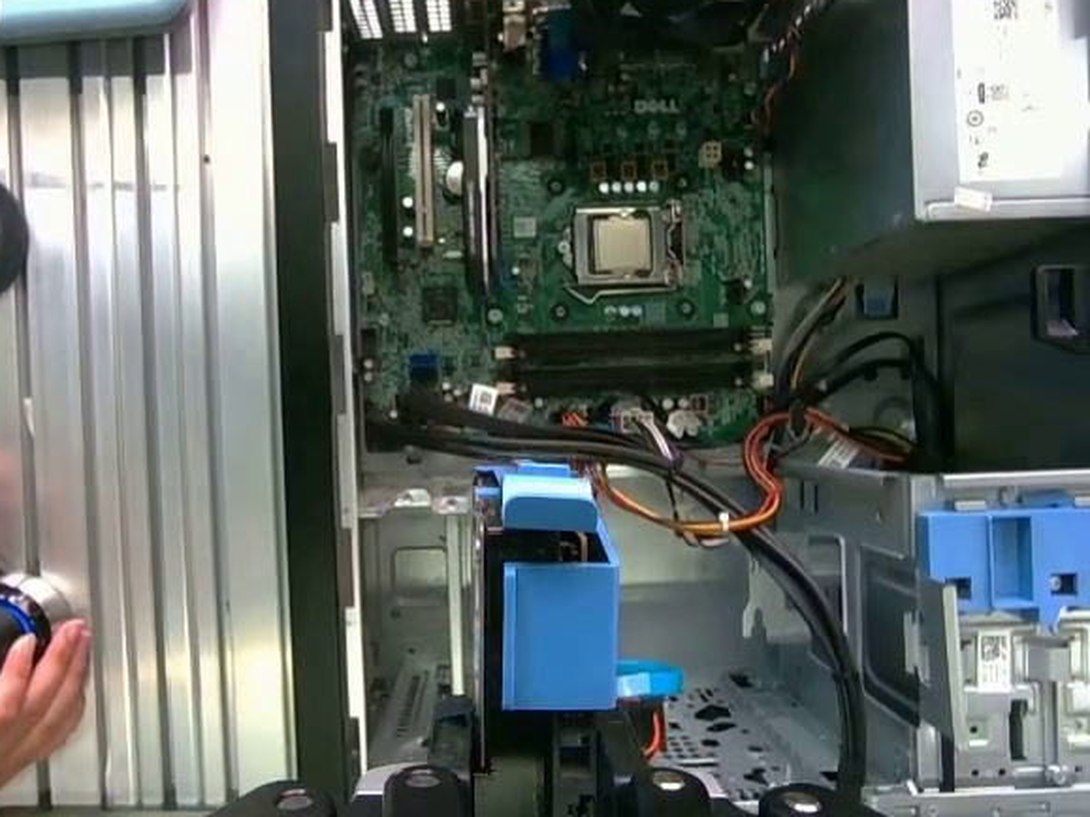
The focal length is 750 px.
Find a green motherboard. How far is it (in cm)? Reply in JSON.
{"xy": [627, 209], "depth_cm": 43.8}
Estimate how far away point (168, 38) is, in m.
0.455
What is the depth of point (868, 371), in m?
0.449
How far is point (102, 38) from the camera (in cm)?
43.8
